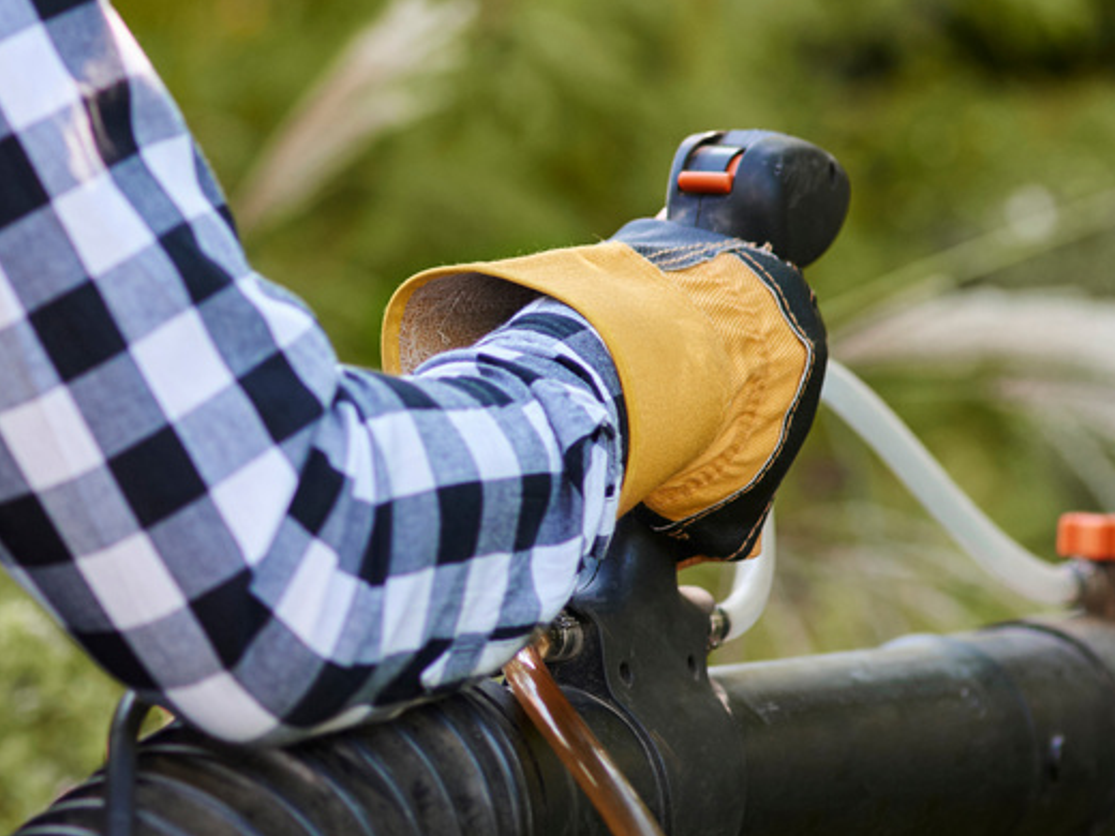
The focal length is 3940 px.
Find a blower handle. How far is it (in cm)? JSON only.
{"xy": [757, 191], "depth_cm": 152.2}
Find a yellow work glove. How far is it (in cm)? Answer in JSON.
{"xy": [680, 329], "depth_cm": 137.7}
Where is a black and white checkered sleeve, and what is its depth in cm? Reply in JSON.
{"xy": [33, 193], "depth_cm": 115.7}
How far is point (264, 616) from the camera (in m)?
1.197
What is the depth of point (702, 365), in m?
1.386
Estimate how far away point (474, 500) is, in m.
1.251
